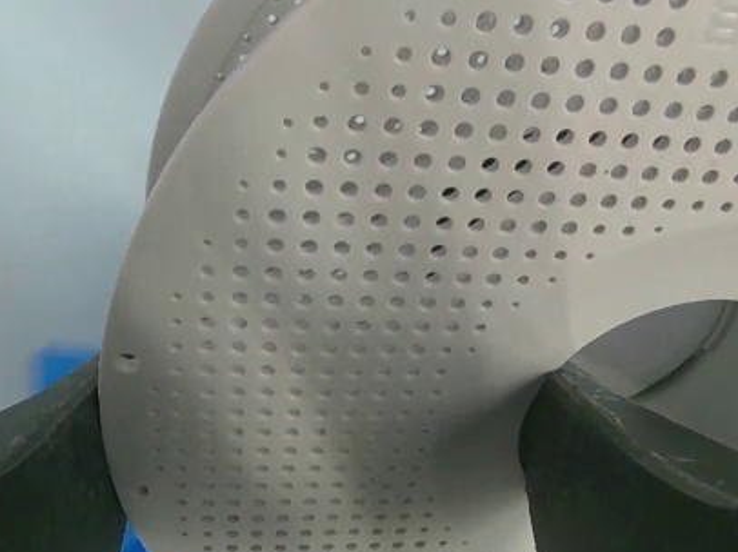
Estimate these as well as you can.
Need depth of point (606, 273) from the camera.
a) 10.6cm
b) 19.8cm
a
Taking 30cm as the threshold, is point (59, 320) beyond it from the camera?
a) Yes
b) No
a
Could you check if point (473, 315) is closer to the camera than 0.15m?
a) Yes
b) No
a
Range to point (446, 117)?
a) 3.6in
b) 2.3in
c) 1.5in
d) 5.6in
a
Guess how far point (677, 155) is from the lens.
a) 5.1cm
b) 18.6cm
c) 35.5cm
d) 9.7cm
d
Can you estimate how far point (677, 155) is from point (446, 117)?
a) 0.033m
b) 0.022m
a
